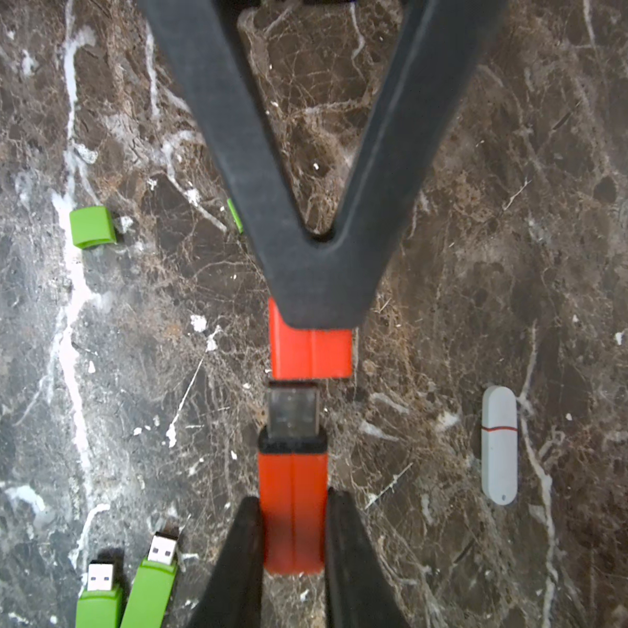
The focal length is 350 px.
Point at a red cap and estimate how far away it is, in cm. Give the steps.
Pixel: (310, 350)
Endpoints: (269, 338), (352, 338)
Apparent span = 352 - 269 = 83 px
True span ≈ 1.7 cm
Distance from the camera = focal length × true span / apparent span = 350 × 1.7 / 83 = 7.2 cm
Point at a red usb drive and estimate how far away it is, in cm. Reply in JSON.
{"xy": [292, 483], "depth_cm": 8.5}
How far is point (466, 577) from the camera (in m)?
0.198
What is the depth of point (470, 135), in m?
0.213
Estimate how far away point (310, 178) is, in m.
0.200
